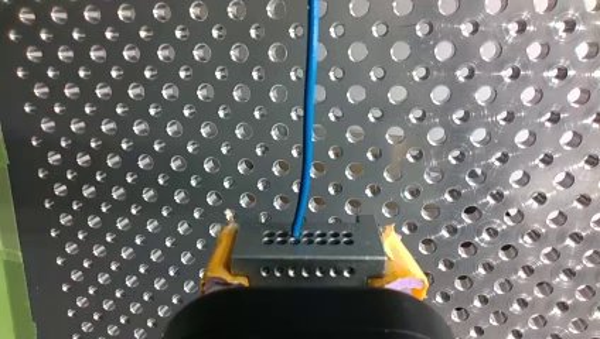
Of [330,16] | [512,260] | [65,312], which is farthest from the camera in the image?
[65,312]

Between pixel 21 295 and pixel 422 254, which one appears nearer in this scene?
pixel 422 254

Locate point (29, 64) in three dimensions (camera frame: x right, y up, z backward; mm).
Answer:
(-154, 66, -242)

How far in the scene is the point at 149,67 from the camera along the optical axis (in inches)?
9.02

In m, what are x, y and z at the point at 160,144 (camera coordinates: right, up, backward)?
(-0.081, 0.021, -0.244)

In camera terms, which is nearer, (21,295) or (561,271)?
(561,271)

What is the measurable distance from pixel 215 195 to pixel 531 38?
0.178 metres

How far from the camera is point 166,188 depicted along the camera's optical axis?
0.250m

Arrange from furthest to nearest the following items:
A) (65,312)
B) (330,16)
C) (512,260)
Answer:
(65,312)
(512,260)
(330,16)

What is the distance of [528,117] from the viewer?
0.660ft

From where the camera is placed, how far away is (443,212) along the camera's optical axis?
22.3cm

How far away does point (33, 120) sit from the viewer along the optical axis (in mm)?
252

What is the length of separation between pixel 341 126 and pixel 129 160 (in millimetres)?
125

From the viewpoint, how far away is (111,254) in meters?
0.272

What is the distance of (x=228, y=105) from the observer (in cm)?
22.7

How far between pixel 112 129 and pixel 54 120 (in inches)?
1.42

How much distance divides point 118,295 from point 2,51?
163 millimetres

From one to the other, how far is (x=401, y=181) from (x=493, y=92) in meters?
0.060

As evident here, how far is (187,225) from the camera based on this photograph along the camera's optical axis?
0.845 feet

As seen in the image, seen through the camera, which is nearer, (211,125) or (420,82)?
(420,82)

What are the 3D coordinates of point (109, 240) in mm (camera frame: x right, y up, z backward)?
(-121, -37, -269)

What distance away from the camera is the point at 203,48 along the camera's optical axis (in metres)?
0.221

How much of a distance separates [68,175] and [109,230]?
41 mm
